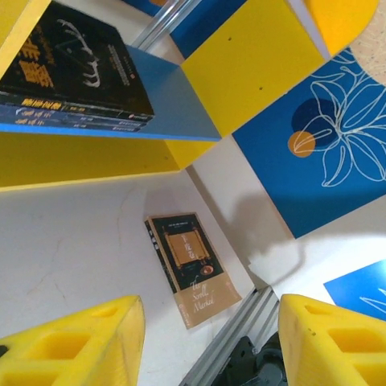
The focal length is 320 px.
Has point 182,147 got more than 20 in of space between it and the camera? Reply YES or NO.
YES
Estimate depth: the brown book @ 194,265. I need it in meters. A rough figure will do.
0.60 m
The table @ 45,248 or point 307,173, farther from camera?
point 307,173
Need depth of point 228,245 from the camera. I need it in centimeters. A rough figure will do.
76 cm
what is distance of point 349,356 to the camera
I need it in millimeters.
58 mm
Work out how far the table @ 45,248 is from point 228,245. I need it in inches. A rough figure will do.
18 in
